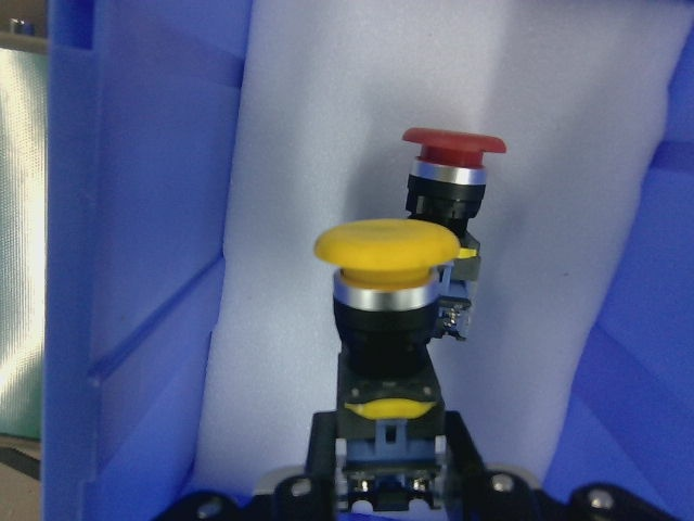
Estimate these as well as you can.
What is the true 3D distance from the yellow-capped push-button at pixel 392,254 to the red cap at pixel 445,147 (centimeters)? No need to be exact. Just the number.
7
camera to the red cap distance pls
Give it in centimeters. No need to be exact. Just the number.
19
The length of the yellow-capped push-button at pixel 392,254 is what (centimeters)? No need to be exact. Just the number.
4
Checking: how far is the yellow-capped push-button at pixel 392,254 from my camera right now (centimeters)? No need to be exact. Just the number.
13
